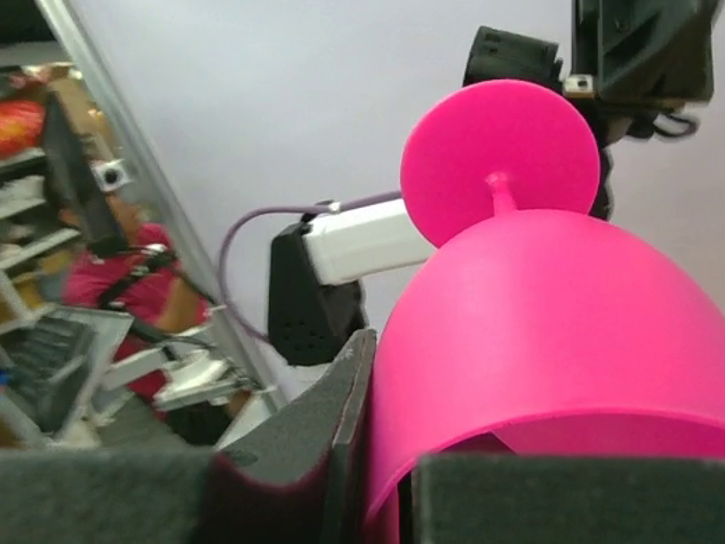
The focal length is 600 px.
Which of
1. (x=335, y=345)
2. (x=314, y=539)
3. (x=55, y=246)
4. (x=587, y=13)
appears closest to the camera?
(x=314, y=539)

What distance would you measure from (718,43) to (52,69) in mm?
4451

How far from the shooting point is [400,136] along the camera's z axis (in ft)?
2.60

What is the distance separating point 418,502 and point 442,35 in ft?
2.52

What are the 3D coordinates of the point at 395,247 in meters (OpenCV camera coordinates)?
(0.027, -0.020, 0.479)

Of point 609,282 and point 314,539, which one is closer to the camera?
point 314,539

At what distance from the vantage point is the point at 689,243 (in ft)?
2.45

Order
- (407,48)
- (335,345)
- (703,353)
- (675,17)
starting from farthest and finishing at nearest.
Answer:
(407,48), (335,345), (675,17), (703,353)

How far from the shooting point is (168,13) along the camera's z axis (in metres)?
0.81

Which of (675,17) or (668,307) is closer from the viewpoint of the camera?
(668,307)

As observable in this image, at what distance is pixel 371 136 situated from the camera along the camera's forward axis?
80.3 centimetres

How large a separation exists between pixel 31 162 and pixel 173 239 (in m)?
3.74

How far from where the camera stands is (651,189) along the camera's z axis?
73.4 centimetres

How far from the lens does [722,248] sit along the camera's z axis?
73.7 centimetres

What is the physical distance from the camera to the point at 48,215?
406.2 cm

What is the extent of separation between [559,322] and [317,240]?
16.02 inches

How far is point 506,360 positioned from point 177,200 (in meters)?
0.89

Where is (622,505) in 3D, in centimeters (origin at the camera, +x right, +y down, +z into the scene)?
(1.4, 1.2, 3.1)

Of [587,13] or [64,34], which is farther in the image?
[64,34]

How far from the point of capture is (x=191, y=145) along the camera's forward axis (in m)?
0.88

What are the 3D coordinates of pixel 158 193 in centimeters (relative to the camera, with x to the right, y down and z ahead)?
(-29.3, -11.4, 89.3)

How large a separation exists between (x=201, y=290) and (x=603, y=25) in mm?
744

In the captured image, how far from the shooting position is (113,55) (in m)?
0.86
